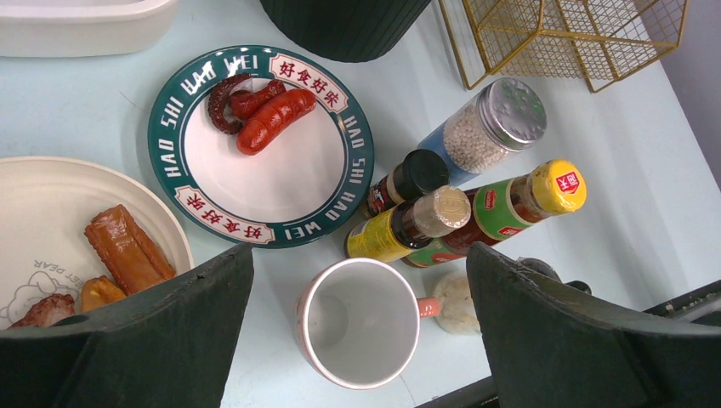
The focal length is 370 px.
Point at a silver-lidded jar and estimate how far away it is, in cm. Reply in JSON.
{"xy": [494, 127], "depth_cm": 26.9}
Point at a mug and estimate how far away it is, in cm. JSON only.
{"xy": [359, 309], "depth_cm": 30.5}
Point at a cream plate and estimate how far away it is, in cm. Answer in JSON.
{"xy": [59, 190], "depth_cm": 27.1}
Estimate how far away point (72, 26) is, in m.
0.260
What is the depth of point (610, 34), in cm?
63.8
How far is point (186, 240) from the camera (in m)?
0.281
